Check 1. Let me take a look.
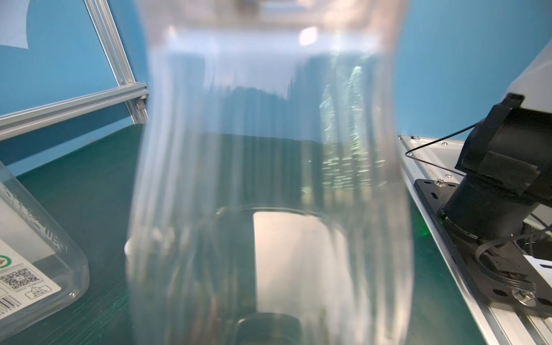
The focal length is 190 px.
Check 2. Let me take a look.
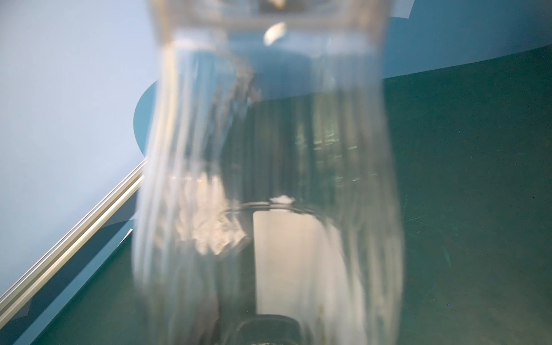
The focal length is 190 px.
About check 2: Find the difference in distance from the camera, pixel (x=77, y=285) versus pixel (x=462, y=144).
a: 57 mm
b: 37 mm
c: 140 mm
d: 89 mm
c
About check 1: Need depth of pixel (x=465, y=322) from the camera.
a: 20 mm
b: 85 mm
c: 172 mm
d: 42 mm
c
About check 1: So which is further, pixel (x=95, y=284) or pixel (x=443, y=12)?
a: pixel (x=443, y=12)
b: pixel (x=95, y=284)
a
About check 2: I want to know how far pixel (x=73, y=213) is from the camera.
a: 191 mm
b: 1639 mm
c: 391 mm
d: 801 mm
c
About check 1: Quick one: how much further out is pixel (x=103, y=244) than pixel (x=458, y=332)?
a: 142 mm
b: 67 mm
b
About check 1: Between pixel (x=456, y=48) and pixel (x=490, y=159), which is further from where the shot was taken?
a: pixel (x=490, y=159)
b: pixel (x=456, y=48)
b
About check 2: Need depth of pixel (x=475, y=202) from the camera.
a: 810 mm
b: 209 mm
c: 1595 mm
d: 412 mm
b
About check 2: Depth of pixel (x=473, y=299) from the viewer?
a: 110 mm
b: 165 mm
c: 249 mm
b
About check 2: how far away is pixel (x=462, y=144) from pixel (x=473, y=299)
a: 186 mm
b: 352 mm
a
